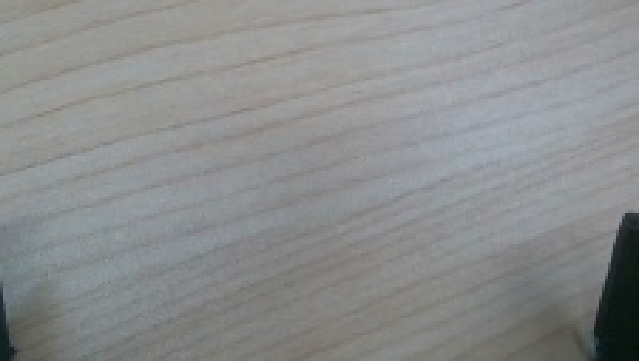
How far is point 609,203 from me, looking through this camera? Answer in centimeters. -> 11.8
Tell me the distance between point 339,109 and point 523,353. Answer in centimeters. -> 5.4
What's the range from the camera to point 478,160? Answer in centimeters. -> 11.8
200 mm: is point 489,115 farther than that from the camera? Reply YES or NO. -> NO
